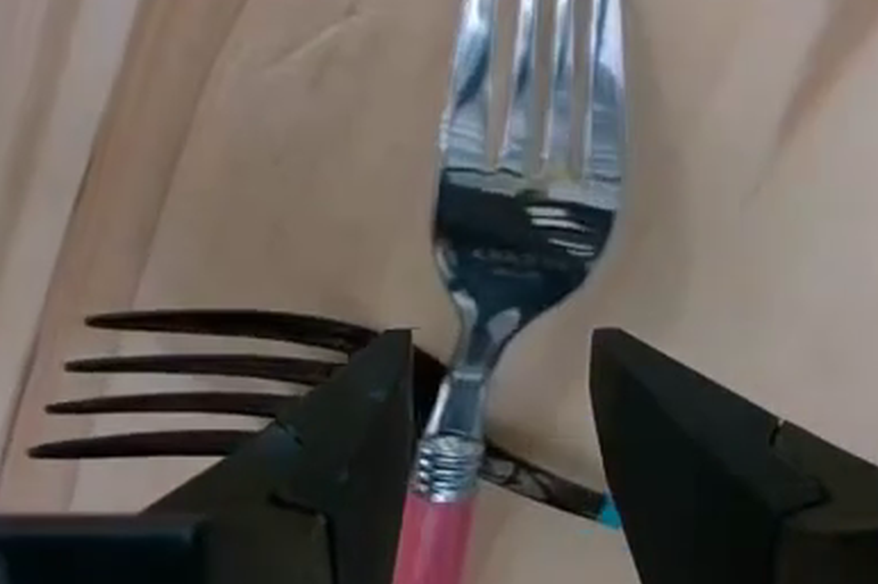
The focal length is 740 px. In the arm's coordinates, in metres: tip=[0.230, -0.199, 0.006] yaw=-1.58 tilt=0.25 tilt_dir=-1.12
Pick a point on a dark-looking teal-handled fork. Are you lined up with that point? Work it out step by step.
Dark-looking teal-handled fork: pixel (217, 403)
Where the gripper would land: (506, 356)
Error right in the picture ~ -0.044 m
Error up in the picture ~ -0.008 m
Picture right, in the arm's axes = (cos(yaw), sin(yaw)) = (cos(-1.58), sin(-1.58)) = (-0.009, -1.000)
Picture up, in the arm's axes = (-sin(yaw), cos(yaw)) = (1.000, -0.009)
Move = error right * picture right + error up * picture up = -0.044 * (-0.009, -1.000) + (-0.008) * (1.000, -0.009) = (-0.008, 0.044) m
Goal = tip + move = (0.230, -0.199) + (-0.008, 0.044) = (0.222, -0.155) m
Length of the move = sqrt((-0.008)**2 + 0.044**2) = 0.045 m
Lined up (within 0.02 m)? 0.045 >= 0.02, so no
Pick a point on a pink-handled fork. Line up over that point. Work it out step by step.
Pink-handled fork: pixel (512, 162)
Where the gripper would land: (506, 356)
Error right in the picture ~ 0.001 m
Error up in the picture ~ 0.029 m
Picture right, in the arm's axes = (cos(yaw), sin(yaw)) = (cos(-1.58), sin(-1.58)) = (-0.009, -1.000)
Picture up, in the arm's axes = (-sin(yaw), cos(yaw)) = (1.000, -0.009)
Move = error right * picture right + error up * picture up = 0.001 * (-0.009, -1.000) + 0.029 * (1.000, -0.009) = (0.029, -0.001) m
Goal = tip + move = (0.230, -0.199) + (0.029, -0.001) = (0.259, -0.200) m
Length of the move = sqrt(0.029**2 + (-0.001)**2) = 0.029 m
Lined up already (within 0.02 m)? 0.029 >= 0.02, so no
